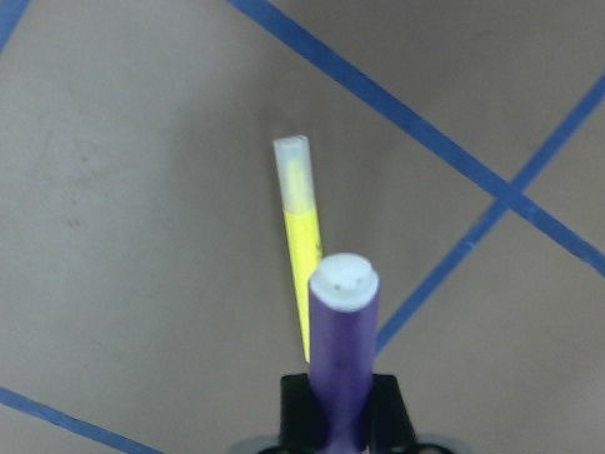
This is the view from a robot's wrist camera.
How much farther than point 175,282 is point 574,378 from the camera? Answer in cm. Number only.
7.0

How much depth separates point 365,55 from point 416,263? Answer in cm. Number only.
5.2

What's the distance from my viewpoint to point 124,91? Answer in cm. Number only.
24.9

Determine whether point 548,110 is positioned at a distance of less than 20 centimetres from the camera.
no

